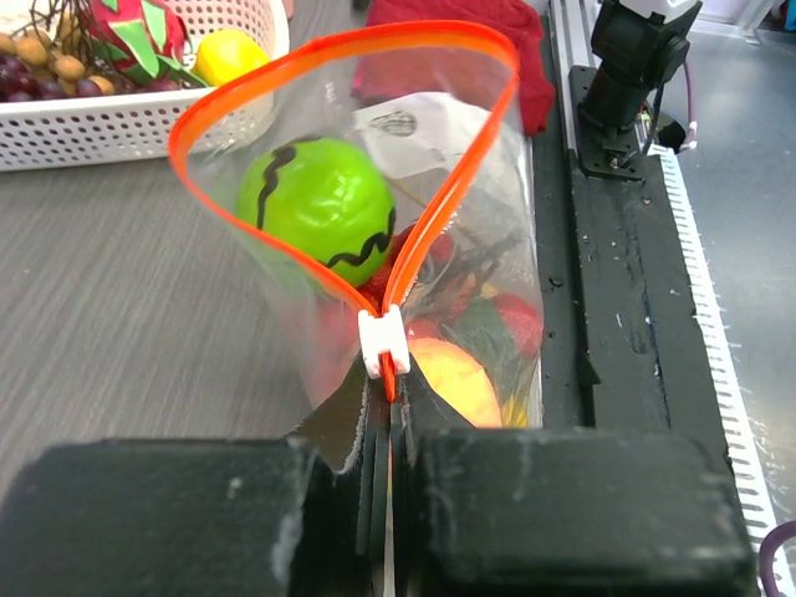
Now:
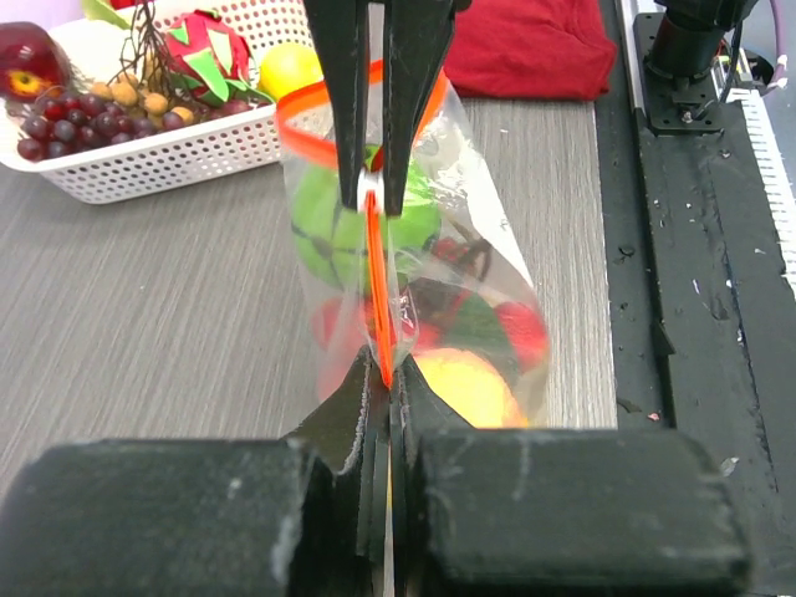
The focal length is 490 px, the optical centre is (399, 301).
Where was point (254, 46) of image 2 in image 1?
[192, 31]
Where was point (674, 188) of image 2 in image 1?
[601, 226]
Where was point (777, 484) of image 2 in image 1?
hidden
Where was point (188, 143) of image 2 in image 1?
[104, 115]
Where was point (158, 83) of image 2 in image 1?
[75, 48]
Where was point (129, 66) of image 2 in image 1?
[41, 21]
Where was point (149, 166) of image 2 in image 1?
[53, 134]
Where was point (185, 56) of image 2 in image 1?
[112, 23]
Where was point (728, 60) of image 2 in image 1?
[649, 118]
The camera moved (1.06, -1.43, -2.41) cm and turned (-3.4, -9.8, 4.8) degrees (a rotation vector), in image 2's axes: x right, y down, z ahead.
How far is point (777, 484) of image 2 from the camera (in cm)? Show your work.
Match in image 1: hidden, so can't triangulate
Estimated depth ~ 33.4 cm
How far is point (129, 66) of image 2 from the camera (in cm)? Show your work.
Match in image 1: (41, 21)
Lens distortion: small
Without the rotation = (41, 21) rotated by (3.4, 9.8, -4.8) degrees = (127, 39)
Disparity in y = 39 - 66 = -27 px
Pixels from centre = 39 - 301 = -262 px
Depth = (focal length * move down - pixels from centre * move ahead) / disparity = (490 * (-1.43) - (-262) * (-2.41)) / (-27) = (-700.7 - 631.42) / (-27) = -1332.12 / (-27) = 49.3 cm
